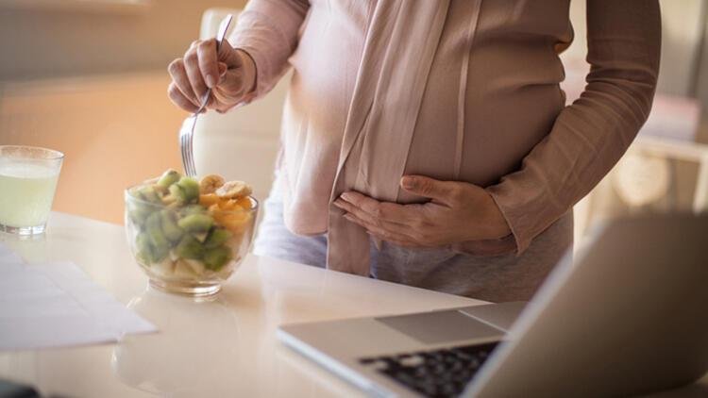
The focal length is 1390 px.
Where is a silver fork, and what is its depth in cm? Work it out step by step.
Location: (191, 131)
Opposite edges: (185, 173), (228, 14)
Apparent size = √((228 - 185)² + (173 - 14)²) = 165 px
Physical size ≈ 18.9 cm
Distance from the camera = focal length × physical size / apparent size = 1390 × 18.9 / 165 = 159.2 cm
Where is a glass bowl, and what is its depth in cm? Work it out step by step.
Location: (188, 241)
Opposite edges: (127, 237), (249, 246)
Apparent size = √((249 - 127)² + (246 - 237)²) = 122 px
Physical size ≈ 12.1 cm
Distance from the camera = focal length × physical size / apparent size = 1390 × 12.1 / 122 = 137.9 cm
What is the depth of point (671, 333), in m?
1.22
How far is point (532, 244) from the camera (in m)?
1.66
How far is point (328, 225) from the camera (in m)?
1.62
